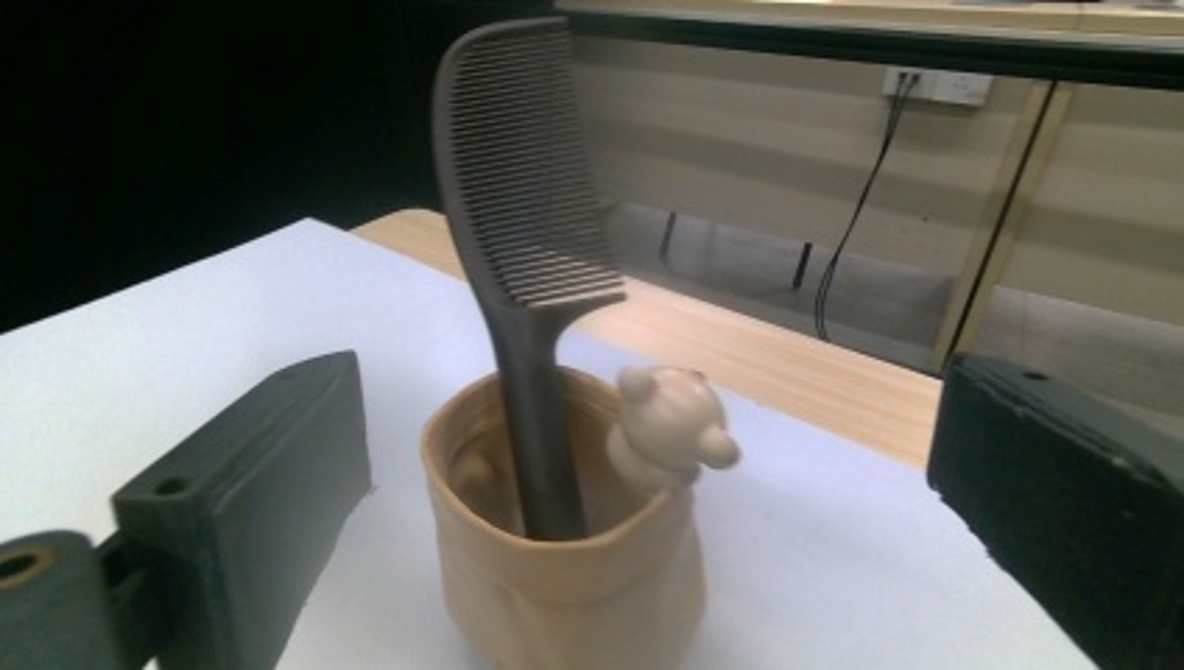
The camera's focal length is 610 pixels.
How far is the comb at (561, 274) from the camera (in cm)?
19.3
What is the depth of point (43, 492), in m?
0.260
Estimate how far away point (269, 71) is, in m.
1.160
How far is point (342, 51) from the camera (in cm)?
126.5
